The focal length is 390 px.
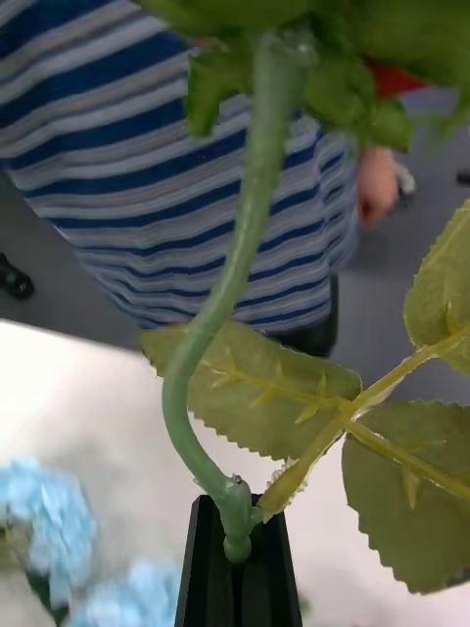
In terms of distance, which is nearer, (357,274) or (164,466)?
(164,466)

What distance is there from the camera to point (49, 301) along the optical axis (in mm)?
1669

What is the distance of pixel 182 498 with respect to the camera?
1.488 feet

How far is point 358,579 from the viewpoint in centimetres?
38.6

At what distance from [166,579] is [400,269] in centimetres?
140.6

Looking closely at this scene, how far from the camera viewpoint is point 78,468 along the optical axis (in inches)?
19.37

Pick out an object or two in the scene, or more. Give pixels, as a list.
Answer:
- green stem (225,294)

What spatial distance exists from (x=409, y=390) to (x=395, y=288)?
0.414m

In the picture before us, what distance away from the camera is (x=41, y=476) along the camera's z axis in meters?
0.429

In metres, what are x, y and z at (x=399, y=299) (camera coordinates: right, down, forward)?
(0.631, -0.058, 1.425)

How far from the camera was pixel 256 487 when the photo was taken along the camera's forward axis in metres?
0.447

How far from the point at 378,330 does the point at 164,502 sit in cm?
111.4

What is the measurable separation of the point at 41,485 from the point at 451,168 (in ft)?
6.607

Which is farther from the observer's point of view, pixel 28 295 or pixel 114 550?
pixel 28 295

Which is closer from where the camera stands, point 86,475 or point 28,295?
point 86,475

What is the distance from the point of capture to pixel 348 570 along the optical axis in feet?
1.285

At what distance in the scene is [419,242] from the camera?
1.556m

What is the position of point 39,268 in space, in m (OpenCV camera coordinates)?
(-0.888, -0.214, 1.787)
